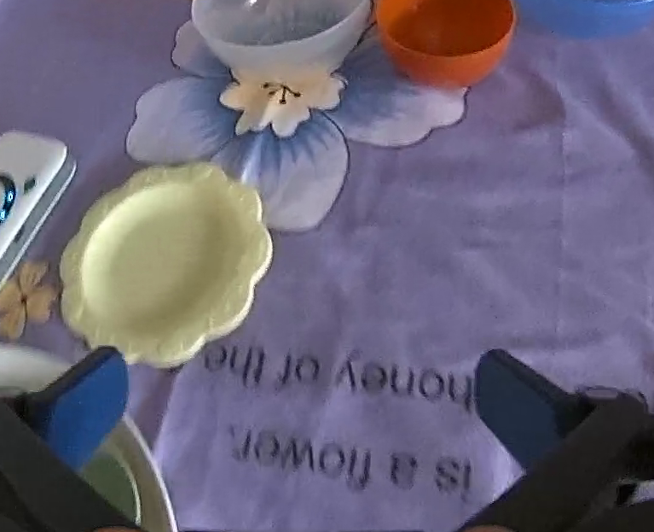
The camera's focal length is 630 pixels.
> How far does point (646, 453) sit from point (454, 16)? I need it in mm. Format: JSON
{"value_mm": 264}
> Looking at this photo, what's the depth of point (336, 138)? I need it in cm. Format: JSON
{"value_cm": 29.2}
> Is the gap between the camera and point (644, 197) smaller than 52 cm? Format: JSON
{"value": true}
